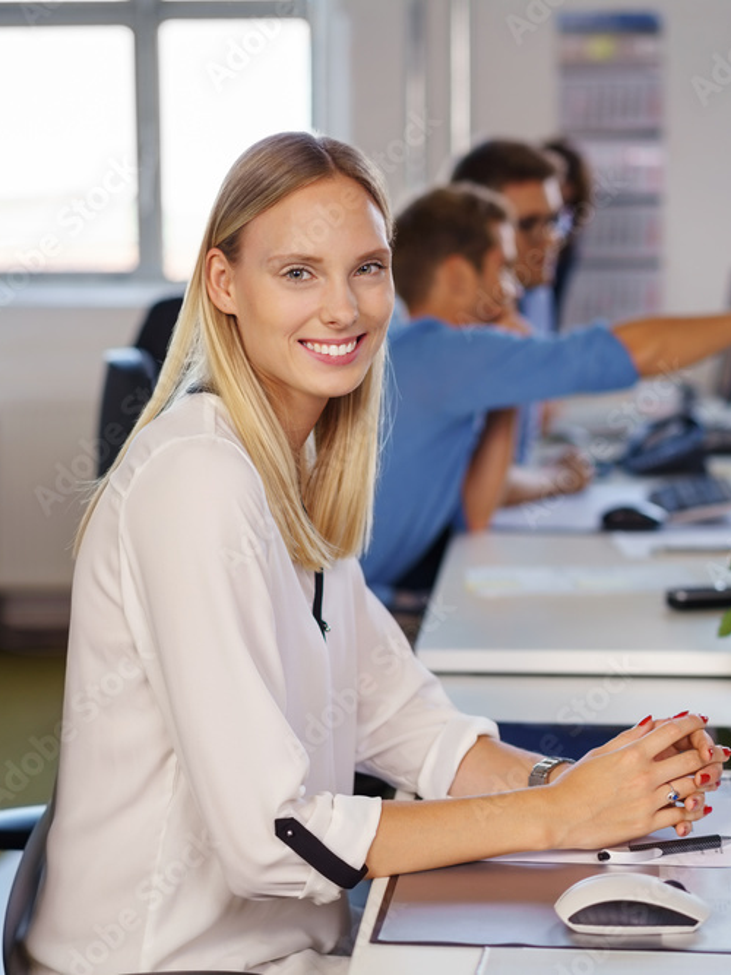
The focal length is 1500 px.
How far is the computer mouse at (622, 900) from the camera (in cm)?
112.3
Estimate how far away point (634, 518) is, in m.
2.854
